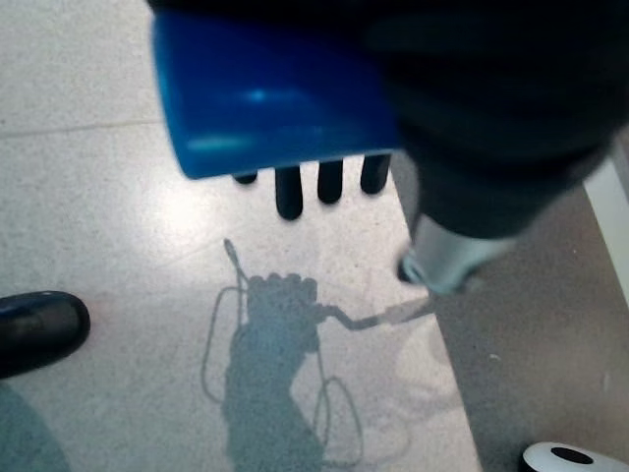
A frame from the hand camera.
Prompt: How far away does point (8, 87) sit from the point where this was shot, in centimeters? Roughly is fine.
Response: I'd estimate 33 cm.

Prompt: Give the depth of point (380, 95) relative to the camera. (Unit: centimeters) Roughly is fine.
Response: Approximately 10 cm.

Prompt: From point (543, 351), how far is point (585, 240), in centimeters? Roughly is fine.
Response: Best guess: 24 cm.

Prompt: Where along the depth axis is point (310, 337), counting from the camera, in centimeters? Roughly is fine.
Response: Its depth is about 39 cm.

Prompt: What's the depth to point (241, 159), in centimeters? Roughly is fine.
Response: The depth is 10 cm.

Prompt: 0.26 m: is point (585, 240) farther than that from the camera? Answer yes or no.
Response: Yes

